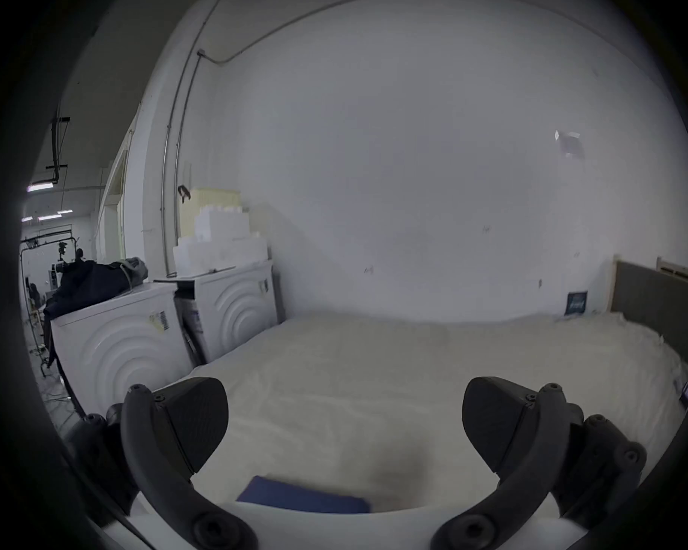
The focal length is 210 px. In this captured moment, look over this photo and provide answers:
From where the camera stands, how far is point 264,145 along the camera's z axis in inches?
54.40

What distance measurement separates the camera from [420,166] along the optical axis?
3.309 ft

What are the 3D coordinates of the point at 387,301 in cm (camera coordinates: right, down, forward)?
(24.8, 15.4, 119.5)

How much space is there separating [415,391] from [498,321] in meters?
0.74

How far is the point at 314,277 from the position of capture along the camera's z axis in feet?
4.48

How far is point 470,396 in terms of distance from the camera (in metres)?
0.08

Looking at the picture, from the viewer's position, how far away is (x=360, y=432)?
17.16 inches

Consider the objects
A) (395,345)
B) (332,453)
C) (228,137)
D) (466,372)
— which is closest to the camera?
(332,453)

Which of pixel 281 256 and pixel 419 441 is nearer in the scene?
pixel 419 441

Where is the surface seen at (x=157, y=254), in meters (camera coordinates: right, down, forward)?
(-1.518, -0.166, 1.302)

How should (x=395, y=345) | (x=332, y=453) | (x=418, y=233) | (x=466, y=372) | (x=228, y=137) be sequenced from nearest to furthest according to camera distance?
(x=332, y=453) → (x=466, y=372) → (x=395, y=345) → (x=418, y=233) → (x=228, y=137)

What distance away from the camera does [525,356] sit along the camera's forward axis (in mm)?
617

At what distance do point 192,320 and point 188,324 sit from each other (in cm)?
6.7

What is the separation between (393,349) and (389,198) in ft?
2.56

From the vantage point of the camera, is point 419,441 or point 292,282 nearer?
point 419,441

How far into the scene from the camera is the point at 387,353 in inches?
33.28

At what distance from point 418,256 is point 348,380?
0.74m

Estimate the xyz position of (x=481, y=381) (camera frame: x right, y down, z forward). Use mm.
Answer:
(59, 46, 73)

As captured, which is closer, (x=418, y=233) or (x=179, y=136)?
(x=418, y=233)

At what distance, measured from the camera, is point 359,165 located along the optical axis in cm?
113.7

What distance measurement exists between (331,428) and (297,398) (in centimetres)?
16.0

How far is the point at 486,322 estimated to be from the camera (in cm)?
98.3

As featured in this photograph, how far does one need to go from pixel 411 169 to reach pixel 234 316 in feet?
4.03
